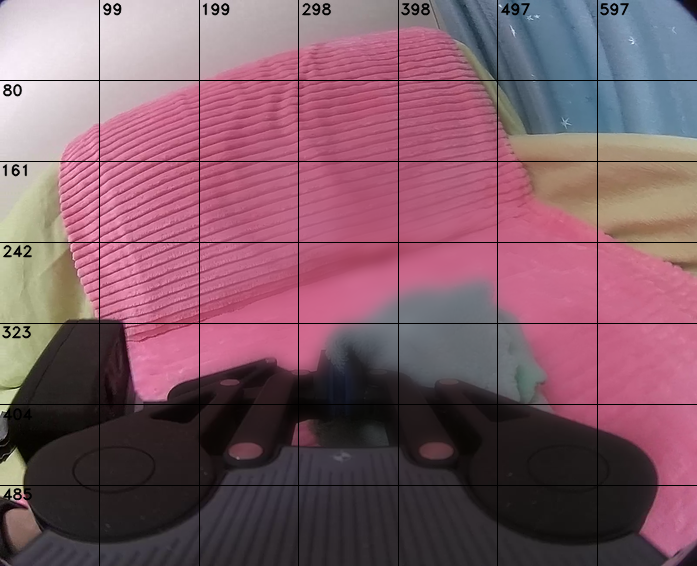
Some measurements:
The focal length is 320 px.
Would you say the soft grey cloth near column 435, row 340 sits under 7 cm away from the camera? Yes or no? No
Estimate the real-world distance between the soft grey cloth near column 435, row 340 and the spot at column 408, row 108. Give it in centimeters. 51.3
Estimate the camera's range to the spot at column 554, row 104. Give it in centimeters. 50.8
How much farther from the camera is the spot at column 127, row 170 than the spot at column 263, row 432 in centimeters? 38.2
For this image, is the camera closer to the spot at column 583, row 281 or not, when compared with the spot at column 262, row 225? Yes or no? Yes
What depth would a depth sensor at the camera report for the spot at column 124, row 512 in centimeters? 3.3
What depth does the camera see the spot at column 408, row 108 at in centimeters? 51.7
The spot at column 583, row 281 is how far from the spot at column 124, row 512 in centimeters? 41.1
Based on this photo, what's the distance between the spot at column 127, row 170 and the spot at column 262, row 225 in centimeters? 27.5
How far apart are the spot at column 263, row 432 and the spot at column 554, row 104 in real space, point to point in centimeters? 77.0
